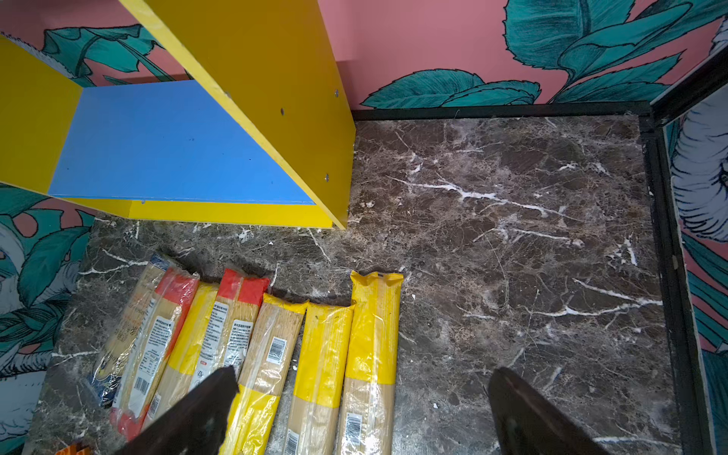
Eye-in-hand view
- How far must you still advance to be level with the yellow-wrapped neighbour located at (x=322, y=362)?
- 22 centimetres.
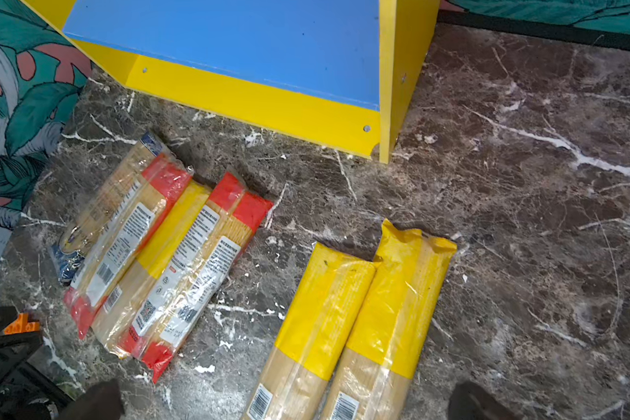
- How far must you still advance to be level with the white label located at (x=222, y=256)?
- 32 centimetres.
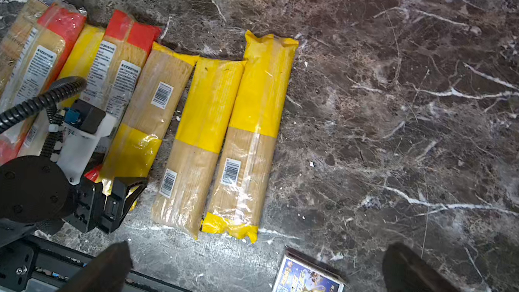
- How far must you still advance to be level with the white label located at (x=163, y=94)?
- 33 centimetres.
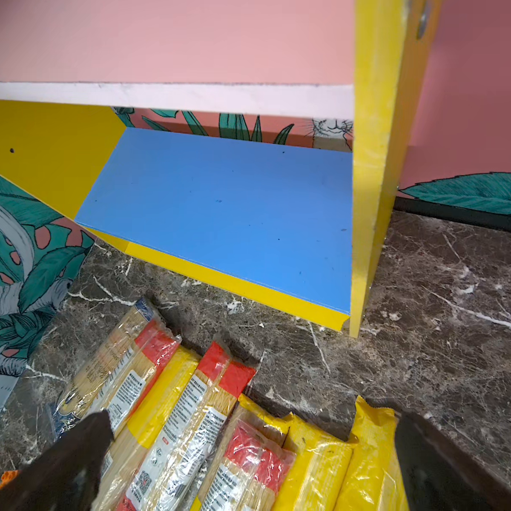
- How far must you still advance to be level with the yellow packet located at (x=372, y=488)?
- 14 centimetres.
